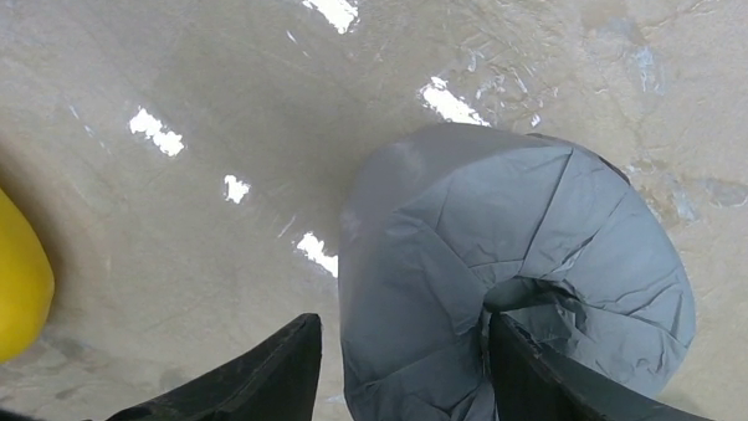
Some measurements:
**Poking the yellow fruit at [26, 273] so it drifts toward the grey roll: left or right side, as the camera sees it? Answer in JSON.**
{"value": "left"}

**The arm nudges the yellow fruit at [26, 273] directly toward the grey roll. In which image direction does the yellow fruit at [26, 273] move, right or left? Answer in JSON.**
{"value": "right"}

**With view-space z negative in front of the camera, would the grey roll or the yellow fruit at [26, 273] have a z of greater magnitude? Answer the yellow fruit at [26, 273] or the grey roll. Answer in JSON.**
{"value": "the yellow fruit"}

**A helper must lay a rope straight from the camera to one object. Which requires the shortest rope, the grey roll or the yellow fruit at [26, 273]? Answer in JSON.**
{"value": "the grey roll"}

